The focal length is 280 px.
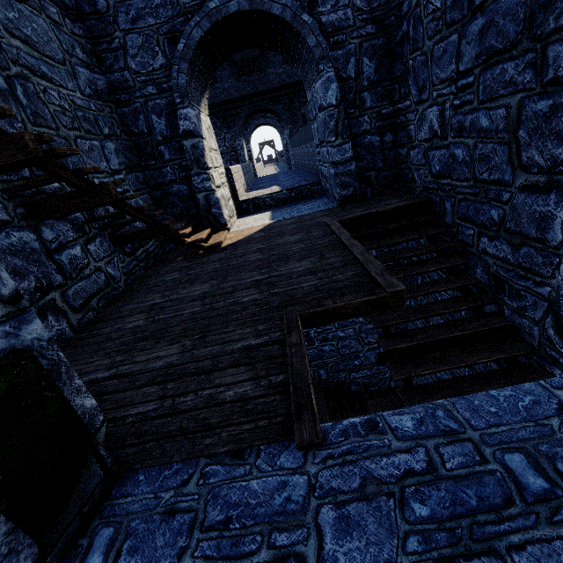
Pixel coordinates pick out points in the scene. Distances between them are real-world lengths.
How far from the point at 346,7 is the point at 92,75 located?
515cm

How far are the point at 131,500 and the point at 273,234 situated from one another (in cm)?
499

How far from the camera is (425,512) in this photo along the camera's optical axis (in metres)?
1.21

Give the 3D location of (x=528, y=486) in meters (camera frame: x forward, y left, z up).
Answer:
(1.20, -1.05, -0.88)

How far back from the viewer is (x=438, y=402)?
5.44 ft

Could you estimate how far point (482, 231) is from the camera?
175 inches

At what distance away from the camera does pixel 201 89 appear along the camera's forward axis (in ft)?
23.0

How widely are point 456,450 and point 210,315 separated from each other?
256 centimetres

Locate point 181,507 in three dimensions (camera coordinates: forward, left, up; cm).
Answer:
(146, 52, -117)

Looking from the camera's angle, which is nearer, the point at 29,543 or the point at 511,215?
the point at 29,543

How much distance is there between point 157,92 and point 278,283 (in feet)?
17.6

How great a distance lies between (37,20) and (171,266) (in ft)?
13.9

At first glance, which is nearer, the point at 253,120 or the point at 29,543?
the point at 29,543

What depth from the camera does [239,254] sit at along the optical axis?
520 centimetres

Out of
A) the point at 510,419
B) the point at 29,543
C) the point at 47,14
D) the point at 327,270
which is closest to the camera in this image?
the point at 29,543

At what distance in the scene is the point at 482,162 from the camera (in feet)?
13.5

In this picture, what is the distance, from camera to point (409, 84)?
219 inches

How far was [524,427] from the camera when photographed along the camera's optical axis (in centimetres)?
142

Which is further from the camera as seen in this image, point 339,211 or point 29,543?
point 339,211

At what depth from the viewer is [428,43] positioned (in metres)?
4.69

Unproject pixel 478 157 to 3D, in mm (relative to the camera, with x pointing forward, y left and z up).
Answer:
(4152, -2913, 1823)

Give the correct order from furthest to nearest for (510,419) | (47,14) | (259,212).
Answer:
(259,212) > (47,14) > (510,419)

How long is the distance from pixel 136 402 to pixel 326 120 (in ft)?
20.9
